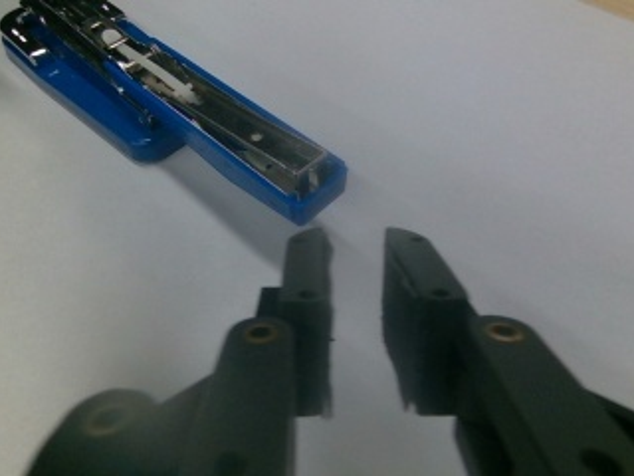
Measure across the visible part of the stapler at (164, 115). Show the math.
Physical size ≈ 4.7 cm
Edges: (135, 159), (198, 65)
Apparent size = √((198 − 135)² + (159 − 65)²) = 113 px
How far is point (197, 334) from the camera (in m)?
0.145
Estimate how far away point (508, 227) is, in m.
0.167
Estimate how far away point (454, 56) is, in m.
0.226
